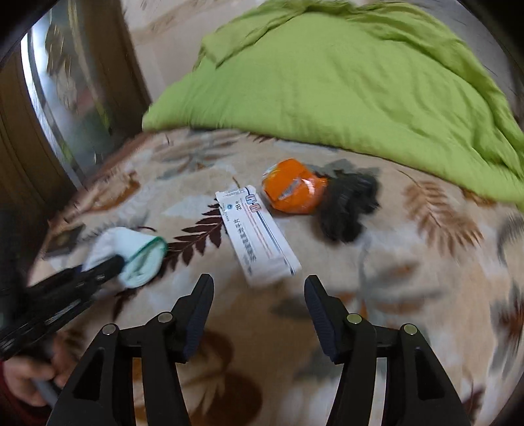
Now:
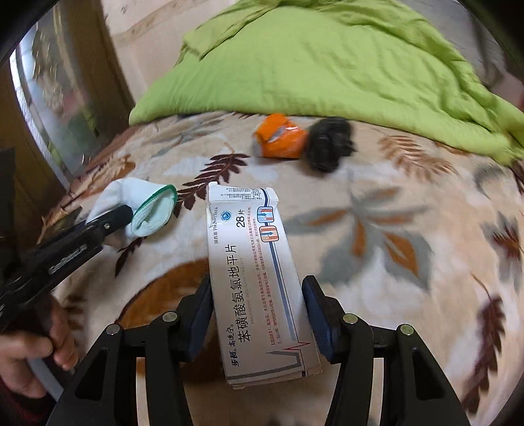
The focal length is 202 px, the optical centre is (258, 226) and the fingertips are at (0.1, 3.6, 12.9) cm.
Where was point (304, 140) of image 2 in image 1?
[321, 193]
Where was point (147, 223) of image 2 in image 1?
[138, 274]
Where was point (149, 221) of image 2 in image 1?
[140, 271]
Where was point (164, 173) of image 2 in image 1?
[164, 212]
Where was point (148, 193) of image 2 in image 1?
[139, 245]
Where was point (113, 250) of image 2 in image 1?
[111, 293]
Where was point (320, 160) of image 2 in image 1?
[335, 229]
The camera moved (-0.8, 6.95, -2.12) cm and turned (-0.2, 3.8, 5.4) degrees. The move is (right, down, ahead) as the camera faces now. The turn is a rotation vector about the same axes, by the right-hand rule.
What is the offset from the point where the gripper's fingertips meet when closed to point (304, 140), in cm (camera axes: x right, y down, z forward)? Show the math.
Same point in image 1: (321, 193)
Lens distortion: too large to triangulate
Depth ≈ 23.7 cm
Right of the camera ≈ 5.9 cm
Down from the camera ≈ -11.0 cm
Offset = (right, down, depth) - fingertips = (5.9, -11.0, 23.7) - (0.1, 3.6, 12.9) = (5.8, -14.6, 10.8) cm
Between the fingers? no
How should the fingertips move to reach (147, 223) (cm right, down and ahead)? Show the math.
Same point in image 1: (138, 274)
Lens distortion: too large to triangulate
Depth ≈ 16.4 cm
Right of the camera ≈ -10.2 cm
Down from the camera ≈ -0.3 cm
Offset = (right, down, depth) - fingertips = (-10.2, -0.3, 16.4) - (0.1, 3.6, 12.9) = (-10.3, -3.9, 3.5) cm
Between the fingers? no
